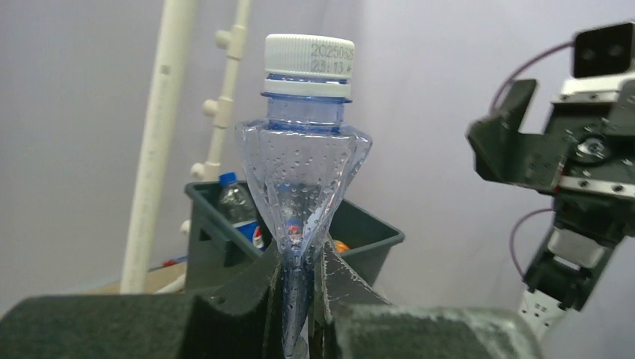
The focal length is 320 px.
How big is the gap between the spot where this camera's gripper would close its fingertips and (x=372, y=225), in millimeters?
514

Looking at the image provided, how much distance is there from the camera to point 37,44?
52.1cm

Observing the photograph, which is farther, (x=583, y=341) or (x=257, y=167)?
(x=583, y=341)

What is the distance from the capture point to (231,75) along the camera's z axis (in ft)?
2.284

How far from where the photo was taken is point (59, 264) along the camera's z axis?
0.664 m

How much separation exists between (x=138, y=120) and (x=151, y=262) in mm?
385

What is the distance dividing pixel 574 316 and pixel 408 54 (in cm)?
73.9

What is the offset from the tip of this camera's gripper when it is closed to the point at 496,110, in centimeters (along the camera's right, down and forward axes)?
(15.5, -8.4, 12.3)

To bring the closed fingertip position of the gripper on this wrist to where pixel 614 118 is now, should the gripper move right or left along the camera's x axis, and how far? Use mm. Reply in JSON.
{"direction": "right", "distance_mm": 233}

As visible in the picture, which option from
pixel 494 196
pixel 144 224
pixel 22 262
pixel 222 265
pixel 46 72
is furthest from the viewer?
pixel 494 196

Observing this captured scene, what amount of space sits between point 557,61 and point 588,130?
1.796 ft

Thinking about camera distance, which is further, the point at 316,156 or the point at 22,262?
the point at 22,262

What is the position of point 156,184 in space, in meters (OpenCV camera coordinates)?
(-0.169, 0.004, 0.330)

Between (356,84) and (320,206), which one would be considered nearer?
(320,206)

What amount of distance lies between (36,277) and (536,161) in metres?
0.863

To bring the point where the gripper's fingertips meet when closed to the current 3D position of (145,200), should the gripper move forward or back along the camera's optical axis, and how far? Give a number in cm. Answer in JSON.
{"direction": "forward", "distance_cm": 18.1}

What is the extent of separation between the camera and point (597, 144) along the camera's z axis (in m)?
0.261

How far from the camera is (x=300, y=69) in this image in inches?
4.25

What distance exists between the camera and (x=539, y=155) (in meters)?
0.271

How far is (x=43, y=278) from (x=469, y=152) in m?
0.984

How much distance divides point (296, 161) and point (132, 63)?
2.243 ft

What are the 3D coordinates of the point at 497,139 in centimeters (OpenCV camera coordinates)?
(14.3, -3.4, 26.1)

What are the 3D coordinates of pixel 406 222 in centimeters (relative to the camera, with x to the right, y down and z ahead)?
(23.9, 11.7, 91.1)

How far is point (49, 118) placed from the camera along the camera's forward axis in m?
0.566

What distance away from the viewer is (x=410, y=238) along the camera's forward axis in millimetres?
907

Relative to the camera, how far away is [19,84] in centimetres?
52.1

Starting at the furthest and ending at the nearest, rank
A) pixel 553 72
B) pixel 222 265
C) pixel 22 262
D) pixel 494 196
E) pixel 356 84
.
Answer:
pixel 356 84, pixel 494 196, pixel 553 72, pixel 22 262, pixel 222 265
